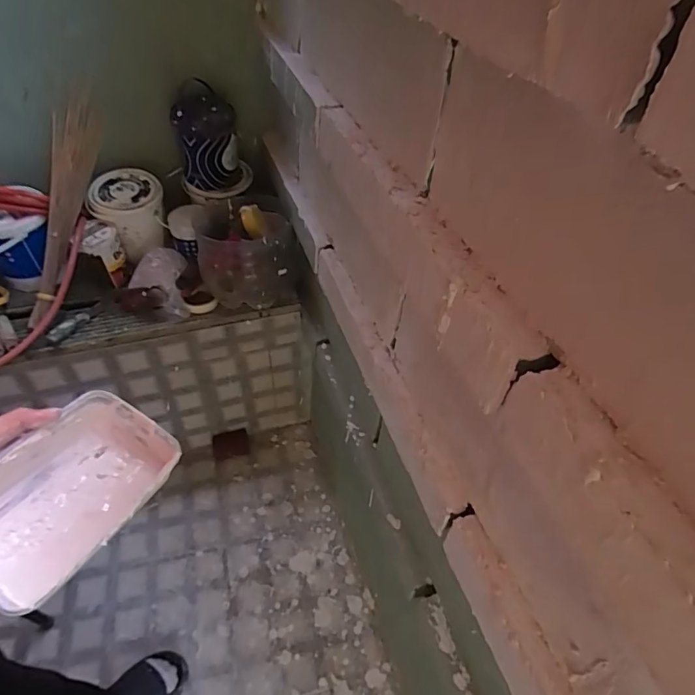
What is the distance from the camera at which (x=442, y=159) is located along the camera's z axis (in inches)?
22.35

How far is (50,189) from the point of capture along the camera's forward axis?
113.1 centimetres

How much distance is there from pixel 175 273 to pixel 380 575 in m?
0.95

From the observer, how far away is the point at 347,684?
116.7 cm

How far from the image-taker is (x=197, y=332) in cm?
122.5

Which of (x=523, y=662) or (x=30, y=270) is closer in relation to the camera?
(x=523, y=662)

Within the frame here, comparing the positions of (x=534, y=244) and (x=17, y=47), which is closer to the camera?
(x=534, y=244)

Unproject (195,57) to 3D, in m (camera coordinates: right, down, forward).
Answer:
(-0.386, -0.739, 1.245)

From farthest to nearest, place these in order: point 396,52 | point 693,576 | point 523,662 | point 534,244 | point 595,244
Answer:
point 396,52 → point 523,662 → point 534,244 → point 595,244 → point 693,576

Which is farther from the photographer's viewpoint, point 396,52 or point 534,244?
point 396,52

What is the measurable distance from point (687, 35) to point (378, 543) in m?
1.32

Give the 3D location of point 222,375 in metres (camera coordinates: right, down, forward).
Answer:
(-0.348, 0.077, 1.362)

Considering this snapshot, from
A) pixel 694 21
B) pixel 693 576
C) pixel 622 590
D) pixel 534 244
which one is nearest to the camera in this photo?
pixel 694 21

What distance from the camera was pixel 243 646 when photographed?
1.21 meters

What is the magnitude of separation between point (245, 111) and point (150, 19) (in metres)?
0.29

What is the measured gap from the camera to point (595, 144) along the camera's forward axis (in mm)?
353

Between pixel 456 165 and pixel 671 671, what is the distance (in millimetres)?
472

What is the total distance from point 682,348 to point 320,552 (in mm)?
1219

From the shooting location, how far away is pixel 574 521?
390mm

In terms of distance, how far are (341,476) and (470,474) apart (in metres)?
0.93

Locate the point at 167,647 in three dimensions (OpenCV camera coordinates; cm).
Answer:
(-44.1, 73.2, 119.5)

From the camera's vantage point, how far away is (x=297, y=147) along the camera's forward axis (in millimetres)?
1135

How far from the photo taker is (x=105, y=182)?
1.21m
